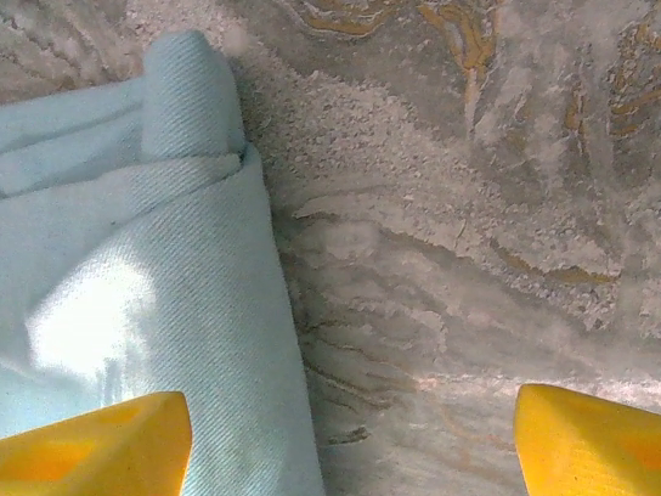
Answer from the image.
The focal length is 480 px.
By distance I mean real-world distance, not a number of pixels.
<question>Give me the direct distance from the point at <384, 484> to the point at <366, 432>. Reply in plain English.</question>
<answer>The point at <384, 484> and the point at <366, 432> sit about 2.5cm from each other.</answer>
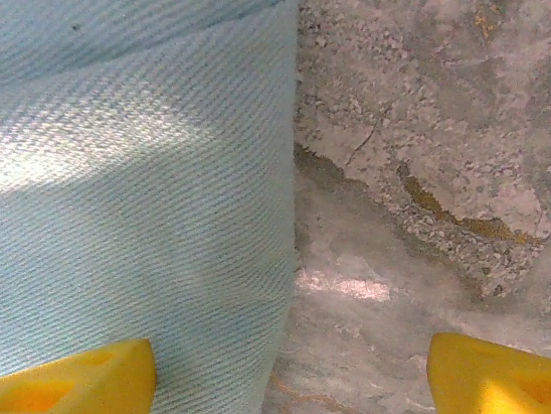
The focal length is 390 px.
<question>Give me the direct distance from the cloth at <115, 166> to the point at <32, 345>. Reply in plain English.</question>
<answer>The cloth at <115, 166> and the point at <32, 345> sit about 5.5cm from each other.</answer>
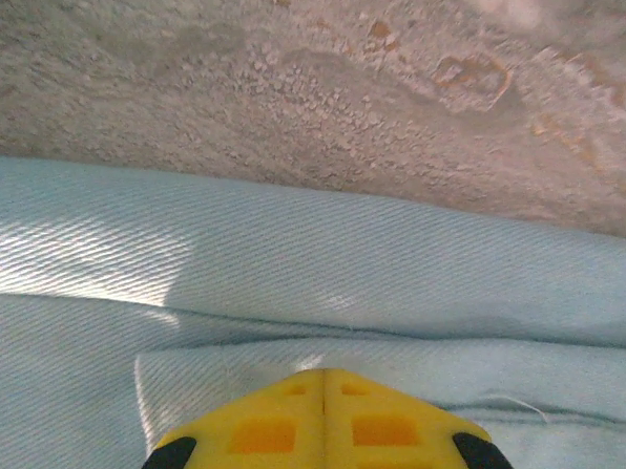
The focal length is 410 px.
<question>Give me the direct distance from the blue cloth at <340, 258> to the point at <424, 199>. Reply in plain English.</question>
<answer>The blue cloth at <340, 258> and the point at <424, 199> sit about 3.8cm from each other.</answer>
